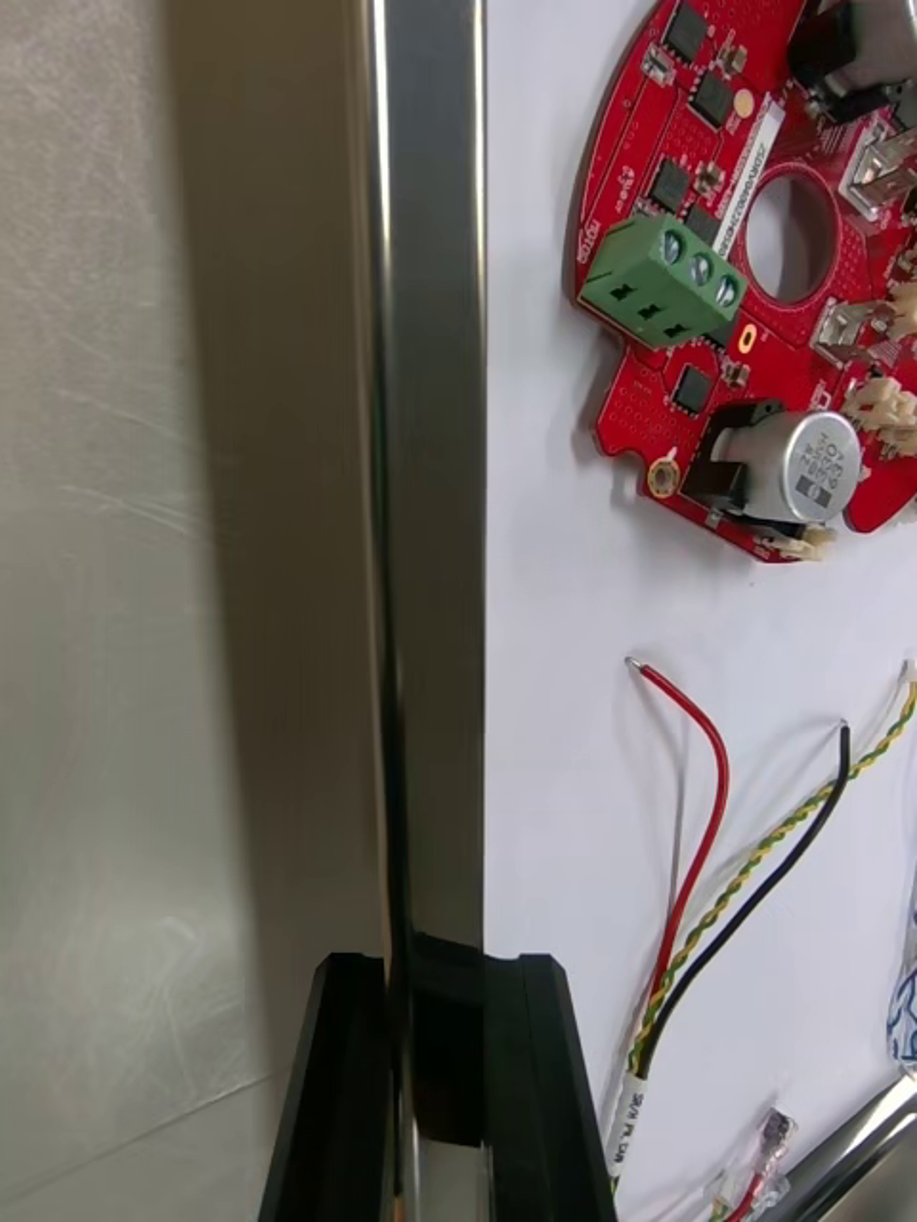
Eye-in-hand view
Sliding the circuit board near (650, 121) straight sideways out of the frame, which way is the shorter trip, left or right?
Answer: right
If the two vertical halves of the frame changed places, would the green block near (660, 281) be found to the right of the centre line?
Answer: no
